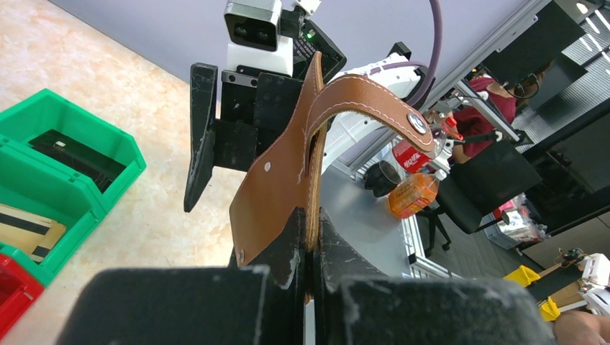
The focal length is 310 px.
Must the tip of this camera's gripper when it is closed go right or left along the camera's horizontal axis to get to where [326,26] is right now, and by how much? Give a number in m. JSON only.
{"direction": "right", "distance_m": 0.041}

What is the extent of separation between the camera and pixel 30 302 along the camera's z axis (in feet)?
1.185

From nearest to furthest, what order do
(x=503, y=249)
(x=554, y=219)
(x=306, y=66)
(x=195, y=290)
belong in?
(x=195, y=290)
(x=306, y=66)
(x=503, y=249)
(x=554, y=219)

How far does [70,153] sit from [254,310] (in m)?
0.596

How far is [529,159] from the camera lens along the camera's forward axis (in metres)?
4.336

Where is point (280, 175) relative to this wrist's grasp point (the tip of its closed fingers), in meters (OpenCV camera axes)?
(-0.017, -0.017, 0.028)

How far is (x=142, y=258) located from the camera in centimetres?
49.0

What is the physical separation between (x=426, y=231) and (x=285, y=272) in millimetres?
2874

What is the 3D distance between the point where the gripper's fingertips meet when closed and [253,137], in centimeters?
16.5

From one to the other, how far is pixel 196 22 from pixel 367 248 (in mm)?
722

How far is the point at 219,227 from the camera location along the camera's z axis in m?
0.610

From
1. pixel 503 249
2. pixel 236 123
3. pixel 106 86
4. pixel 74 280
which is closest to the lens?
pixel 236 123

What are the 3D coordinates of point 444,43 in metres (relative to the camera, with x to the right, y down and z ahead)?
(0.340, -0.325, 0.778)

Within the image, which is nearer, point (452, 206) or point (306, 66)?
point (306, 66)

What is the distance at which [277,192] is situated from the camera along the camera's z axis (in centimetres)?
17.7

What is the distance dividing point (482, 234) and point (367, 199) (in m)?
3.269

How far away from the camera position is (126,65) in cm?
72.1

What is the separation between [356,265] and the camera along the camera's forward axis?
8.0 cm

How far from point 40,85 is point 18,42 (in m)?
0.113

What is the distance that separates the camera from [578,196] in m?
3.941

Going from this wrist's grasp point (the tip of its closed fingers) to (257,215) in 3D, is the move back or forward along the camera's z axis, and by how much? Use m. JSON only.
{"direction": "forward", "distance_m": 0.045}

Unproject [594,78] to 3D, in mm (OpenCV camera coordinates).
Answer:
(3592, -1185, 3881)

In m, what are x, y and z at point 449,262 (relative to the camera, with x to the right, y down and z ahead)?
(1.231, 0.795, 2.721)

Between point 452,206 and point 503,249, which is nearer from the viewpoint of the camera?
point 452,206

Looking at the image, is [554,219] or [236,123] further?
[554,219]

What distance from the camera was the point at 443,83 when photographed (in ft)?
2.752

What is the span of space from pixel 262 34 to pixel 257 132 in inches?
3.42
